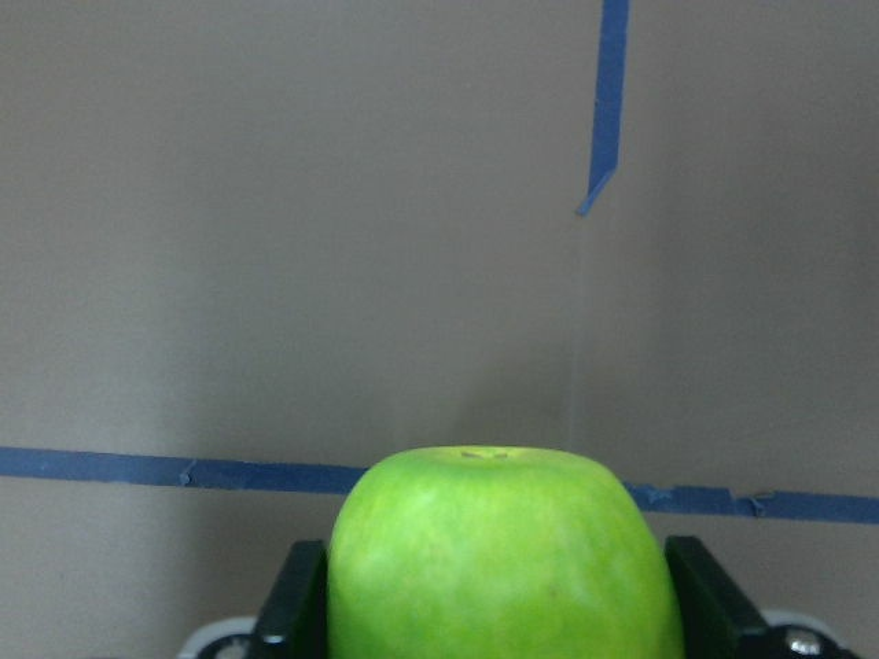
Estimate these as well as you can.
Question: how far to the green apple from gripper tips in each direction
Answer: left: 0.5 cm, up: 0.4 cm, back: 0.5 cm

